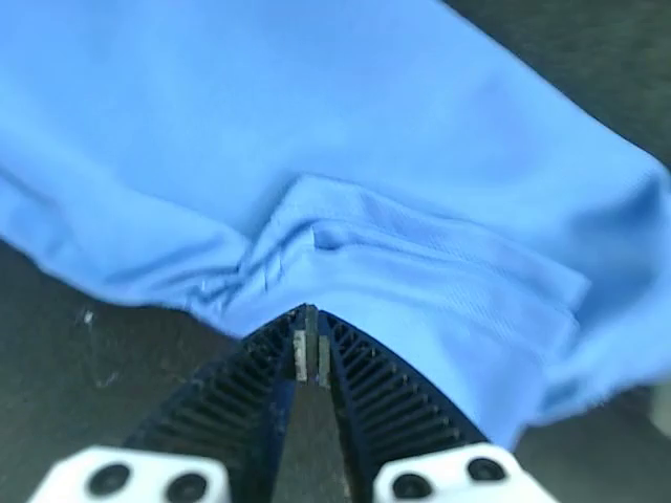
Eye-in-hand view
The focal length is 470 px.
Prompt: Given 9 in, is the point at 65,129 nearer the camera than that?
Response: yes

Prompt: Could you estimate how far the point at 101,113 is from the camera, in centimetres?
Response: 15.9 cm

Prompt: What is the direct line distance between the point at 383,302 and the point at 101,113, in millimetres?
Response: 115 mm

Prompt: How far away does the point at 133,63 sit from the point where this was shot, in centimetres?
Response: 15.5 cm

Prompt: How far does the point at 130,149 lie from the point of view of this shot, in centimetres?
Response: 16.2 cm

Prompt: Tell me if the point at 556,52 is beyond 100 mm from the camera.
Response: yes

